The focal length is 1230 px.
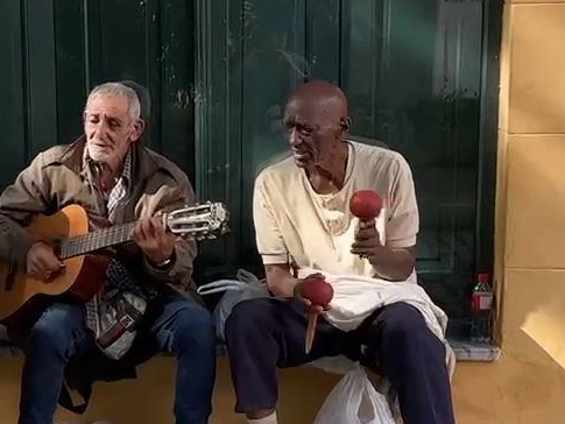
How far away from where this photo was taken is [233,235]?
442cm

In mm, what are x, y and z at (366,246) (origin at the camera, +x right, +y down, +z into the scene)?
(244, 102, 3677)

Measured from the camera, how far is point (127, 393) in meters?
4.14

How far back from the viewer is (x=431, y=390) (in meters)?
3.57

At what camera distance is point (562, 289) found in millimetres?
4161

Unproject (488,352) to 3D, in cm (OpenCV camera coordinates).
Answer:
(68, 47, 419)

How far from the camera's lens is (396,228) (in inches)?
150

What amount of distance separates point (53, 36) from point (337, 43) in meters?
0.99

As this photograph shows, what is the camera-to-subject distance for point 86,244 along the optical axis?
146 inches

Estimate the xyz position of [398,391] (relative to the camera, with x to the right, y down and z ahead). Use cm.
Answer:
(33, 52, 361)

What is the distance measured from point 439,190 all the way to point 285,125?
2.75 ft

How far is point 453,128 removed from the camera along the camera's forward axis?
436 cm

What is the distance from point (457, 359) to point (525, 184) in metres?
0.62

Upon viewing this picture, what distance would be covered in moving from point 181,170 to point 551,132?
1.20 m

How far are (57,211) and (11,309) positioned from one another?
34 centimetres

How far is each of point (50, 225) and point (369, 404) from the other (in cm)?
113

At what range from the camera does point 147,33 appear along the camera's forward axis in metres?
4.32

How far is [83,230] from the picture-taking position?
3.79 metres
